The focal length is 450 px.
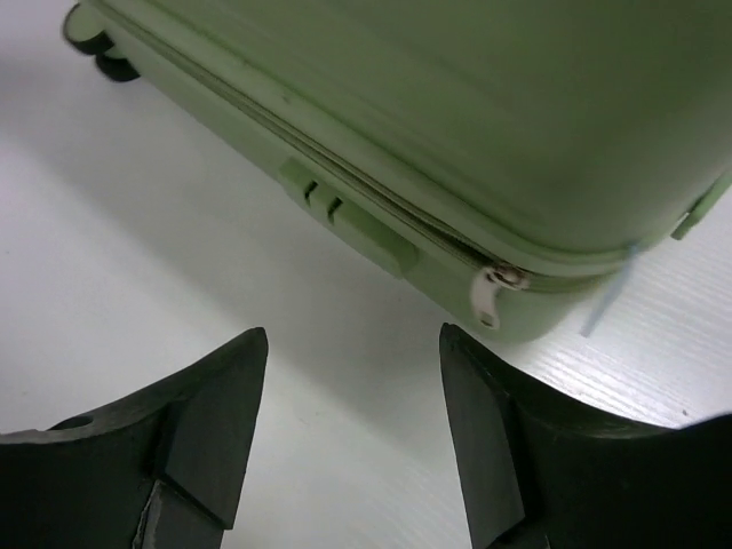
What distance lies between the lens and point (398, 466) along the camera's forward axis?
0.812 feet

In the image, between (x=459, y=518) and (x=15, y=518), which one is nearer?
(x=15, y=518)

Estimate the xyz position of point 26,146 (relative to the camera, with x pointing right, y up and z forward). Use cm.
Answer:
(-29.8, 11.2, 37.6)

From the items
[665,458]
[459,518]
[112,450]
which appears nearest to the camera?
[665,458]

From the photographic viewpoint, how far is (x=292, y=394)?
0.269 meters

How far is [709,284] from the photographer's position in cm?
27.6

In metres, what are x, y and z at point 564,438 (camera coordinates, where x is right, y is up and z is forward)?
(0.026, -0.022, 0.059)

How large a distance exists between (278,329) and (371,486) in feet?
0.362

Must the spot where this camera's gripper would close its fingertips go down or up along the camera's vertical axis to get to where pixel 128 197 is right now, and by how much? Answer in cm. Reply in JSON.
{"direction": "up", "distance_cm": 8.2}

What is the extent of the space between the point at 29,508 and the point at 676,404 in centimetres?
29.5

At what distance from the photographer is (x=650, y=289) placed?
0.279m

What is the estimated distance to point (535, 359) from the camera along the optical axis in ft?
0.875

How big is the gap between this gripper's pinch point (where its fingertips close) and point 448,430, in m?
0.135

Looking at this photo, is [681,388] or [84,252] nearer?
[681,388]

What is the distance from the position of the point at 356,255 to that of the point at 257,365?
17.4cm

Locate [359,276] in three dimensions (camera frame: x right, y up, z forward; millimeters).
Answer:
(-8, 1, 297)

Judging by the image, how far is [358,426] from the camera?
25.8cm

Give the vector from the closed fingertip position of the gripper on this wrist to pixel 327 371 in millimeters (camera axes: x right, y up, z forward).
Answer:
(-22, -39, 125)

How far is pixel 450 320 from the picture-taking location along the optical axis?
0.279 m

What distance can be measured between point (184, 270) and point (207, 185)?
0.238 ft

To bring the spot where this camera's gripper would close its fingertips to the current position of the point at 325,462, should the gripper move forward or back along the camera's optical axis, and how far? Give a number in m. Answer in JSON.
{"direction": "forward", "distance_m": 0.102}

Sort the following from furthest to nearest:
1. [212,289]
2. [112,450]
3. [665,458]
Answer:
[212,289]
[112,450]
[665,458]

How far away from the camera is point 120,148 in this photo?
1.203 ft

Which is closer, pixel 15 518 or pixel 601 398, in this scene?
pixel 15 518

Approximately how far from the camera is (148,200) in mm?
341

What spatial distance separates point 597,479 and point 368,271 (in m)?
0.253

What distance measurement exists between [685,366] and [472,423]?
0.727 ft
